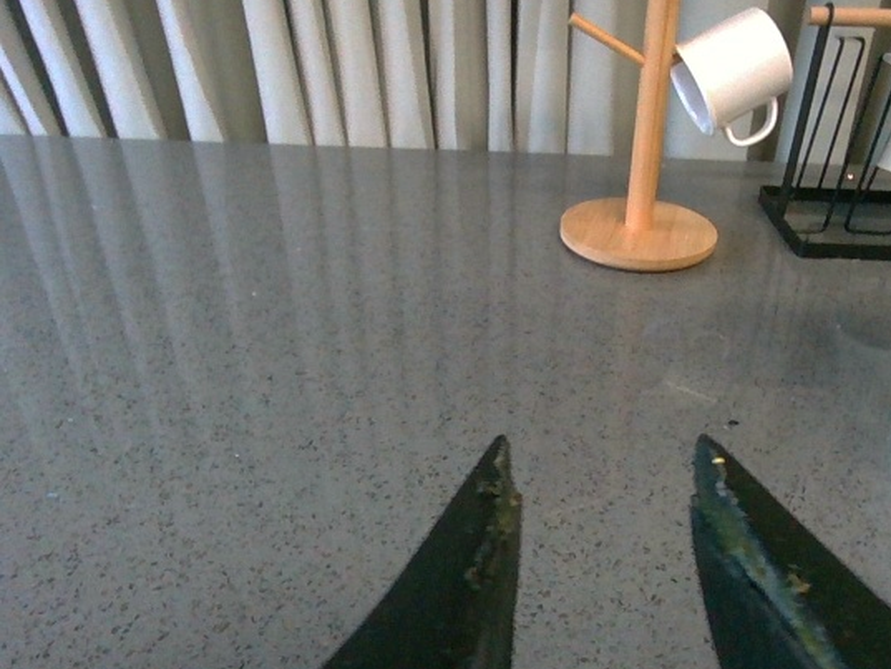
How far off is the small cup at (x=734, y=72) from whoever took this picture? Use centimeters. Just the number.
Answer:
45.1
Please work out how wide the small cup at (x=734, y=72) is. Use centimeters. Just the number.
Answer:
8.1
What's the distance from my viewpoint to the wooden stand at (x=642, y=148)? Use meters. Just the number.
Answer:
0.495
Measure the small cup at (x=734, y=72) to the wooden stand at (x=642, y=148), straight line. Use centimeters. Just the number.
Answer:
8.2
